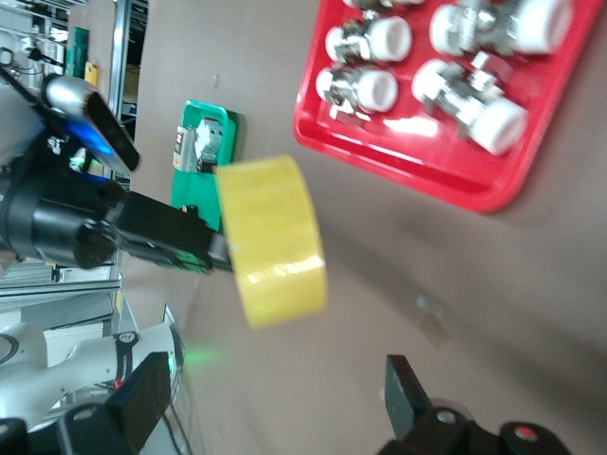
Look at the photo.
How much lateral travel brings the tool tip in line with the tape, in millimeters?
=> 10 millimetres left
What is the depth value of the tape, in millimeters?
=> approximately 226 millimetres
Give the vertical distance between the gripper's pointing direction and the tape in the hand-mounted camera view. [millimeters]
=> 53 millimetres up
